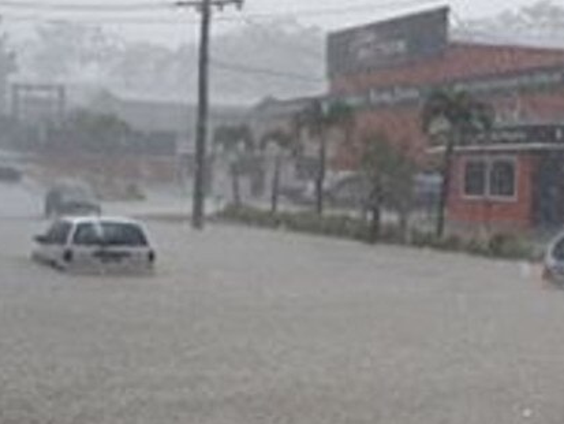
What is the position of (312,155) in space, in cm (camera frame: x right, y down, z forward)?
(136, -255, 7662)

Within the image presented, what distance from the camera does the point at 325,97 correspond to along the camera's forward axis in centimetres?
7591

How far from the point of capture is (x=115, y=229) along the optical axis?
3273cm

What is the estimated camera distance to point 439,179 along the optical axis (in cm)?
5931

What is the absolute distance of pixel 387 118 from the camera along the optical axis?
232 feet

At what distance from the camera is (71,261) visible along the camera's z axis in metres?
32.7

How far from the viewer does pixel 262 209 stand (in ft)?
208

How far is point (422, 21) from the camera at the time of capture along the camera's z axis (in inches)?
2810

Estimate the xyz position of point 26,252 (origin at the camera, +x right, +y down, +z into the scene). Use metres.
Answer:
(-5.82, 0.92, 39.15)

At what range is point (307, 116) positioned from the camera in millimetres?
56189

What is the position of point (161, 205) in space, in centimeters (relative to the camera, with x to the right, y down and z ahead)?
(-542, -28, 7731)

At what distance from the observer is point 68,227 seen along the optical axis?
33236 millimetres
